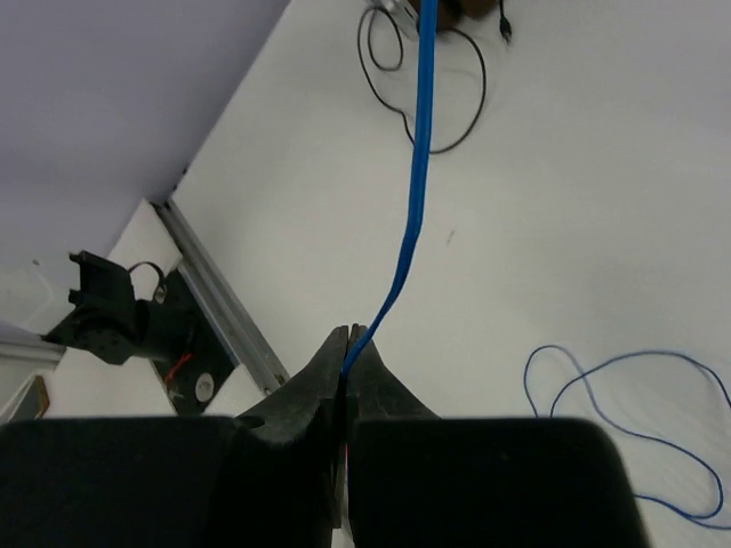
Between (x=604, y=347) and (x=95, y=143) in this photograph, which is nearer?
(x=604, y=347)

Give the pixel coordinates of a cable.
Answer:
(410, 218)

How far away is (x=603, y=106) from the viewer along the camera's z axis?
0.981 feet

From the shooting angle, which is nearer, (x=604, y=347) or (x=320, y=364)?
(x=320, y=364)

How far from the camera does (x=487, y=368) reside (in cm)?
30.1

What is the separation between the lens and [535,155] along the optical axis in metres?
0.321

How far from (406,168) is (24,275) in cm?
32.4

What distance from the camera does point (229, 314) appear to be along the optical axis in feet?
1.599

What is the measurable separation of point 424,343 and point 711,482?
7.06 inches

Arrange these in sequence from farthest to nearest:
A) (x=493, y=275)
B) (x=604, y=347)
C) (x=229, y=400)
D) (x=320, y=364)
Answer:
(x=229, y=400), (x=493, y=275), (x=604, y=347), (x=320, y=364)

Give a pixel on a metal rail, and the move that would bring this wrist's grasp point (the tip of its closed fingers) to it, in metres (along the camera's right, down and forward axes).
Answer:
(218,301), offset (-0.162, 0.008, 0.357)

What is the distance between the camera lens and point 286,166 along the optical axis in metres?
0.498

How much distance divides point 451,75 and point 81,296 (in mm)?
376

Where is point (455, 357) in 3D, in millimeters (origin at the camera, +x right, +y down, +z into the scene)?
(61, 57, 317)

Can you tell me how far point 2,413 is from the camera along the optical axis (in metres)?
0.786

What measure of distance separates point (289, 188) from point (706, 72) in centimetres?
36.0

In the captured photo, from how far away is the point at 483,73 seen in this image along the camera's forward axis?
364 mm

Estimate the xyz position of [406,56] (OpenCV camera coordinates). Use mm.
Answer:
(37, -211, 428)

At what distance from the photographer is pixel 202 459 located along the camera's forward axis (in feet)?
0.104
